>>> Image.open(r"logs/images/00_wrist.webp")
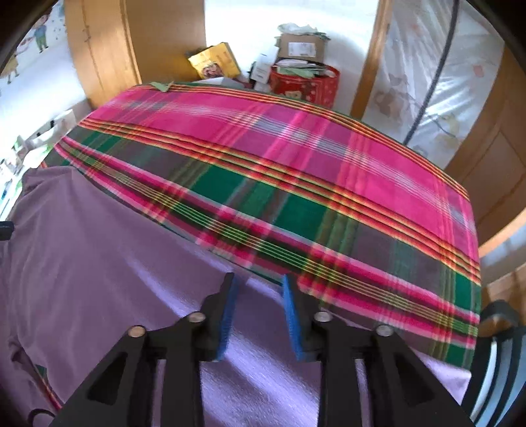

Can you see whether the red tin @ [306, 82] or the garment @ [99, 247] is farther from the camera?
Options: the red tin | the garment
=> the red tin
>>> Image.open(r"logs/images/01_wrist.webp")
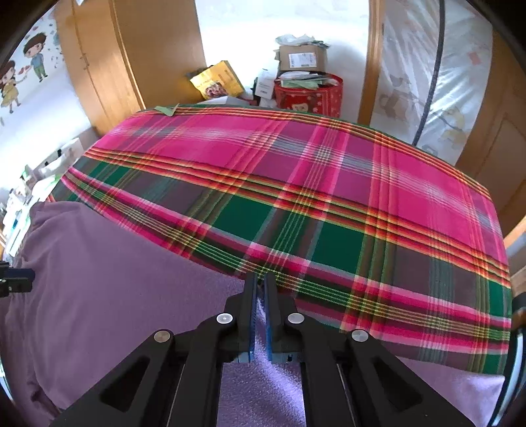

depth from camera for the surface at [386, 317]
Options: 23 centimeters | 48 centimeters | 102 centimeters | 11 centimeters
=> 11 centimeters
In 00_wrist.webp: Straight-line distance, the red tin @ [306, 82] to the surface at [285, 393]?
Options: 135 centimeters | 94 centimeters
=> 94 centimeters
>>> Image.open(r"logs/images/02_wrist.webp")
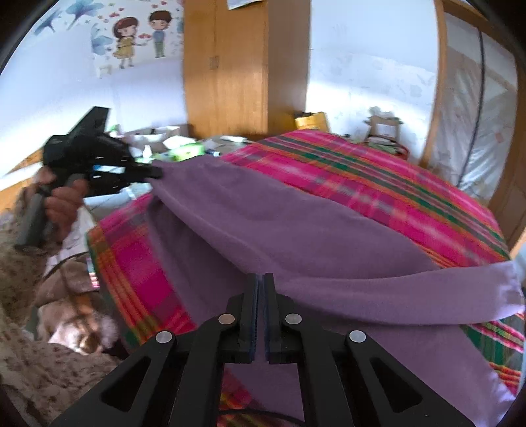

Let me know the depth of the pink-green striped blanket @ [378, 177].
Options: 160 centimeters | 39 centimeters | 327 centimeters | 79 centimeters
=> 39 centimeters
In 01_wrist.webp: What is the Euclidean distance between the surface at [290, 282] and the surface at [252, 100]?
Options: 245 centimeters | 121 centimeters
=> 121 centimeters
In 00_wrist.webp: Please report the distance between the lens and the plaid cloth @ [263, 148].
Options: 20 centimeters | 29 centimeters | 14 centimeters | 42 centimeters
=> 20 centimeters
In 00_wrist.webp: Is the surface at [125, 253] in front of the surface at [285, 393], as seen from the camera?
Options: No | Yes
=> No
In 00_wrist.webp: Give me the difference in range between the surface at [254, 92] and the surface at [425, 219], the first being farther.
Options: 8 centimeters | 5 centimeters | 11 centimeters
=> 11 centimeters
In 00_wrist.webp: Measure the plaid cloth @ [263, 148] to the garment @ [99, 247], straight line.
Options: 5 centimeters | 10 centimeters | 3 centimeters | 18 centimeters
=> 18 centimeters
